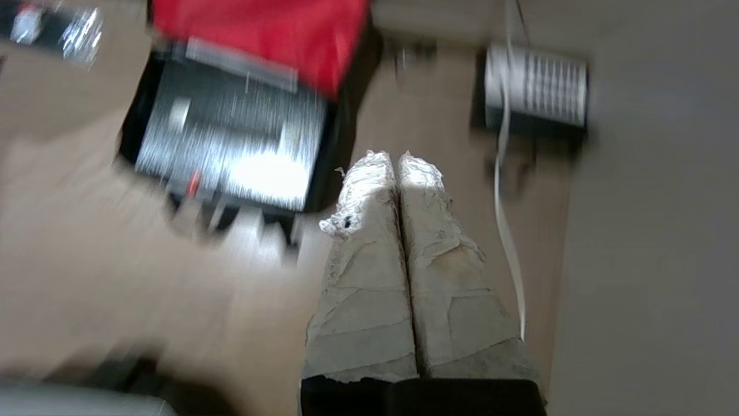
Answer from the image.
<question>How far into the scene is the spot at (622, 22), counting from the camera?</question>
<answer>Around 26.8 inches</answer>
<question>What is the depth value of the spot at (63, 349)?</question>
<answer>Around 30.0 inches</answer>
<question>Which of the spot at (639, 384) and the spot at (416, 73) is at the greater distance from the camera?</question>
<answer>The spot at (416, 73)</answer>
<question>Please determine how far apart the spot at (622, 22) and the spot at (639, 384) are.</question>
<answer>Around 21.0 inches</answer>
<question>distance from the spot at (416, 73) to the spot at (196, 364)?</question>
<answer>Around 26.3 inches</answer>
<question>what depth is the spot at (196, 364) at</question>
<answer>Around 30.8 inches</answer>
